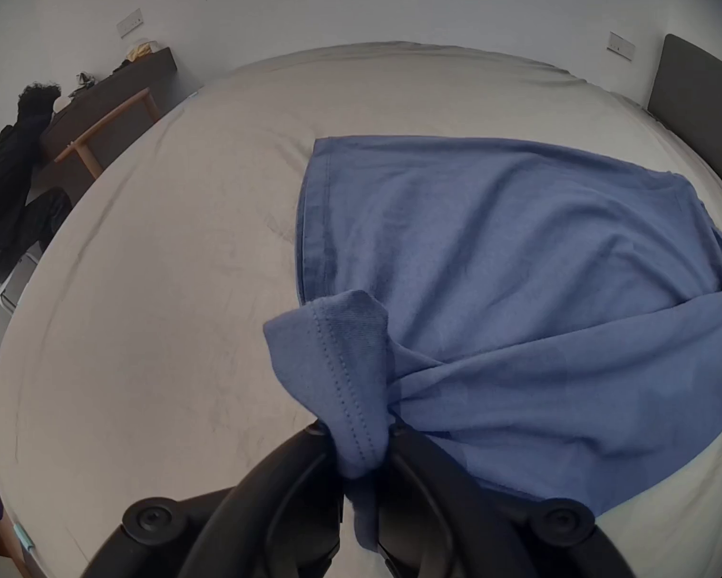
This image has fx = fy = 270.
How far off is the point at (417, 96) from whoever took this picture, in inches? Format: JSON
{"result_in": 14.4}
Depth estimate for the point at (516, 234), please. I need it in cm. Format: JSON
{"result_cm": 17.9}
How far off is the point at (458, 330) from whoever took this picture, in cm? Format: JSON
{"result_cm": 14.8}
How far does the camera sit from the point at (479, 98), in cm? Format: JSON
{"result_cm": 36.4}
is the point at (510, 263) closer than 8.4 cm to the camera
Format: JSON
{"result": false}
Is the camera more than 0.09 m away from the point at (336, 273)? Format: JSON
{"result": true}
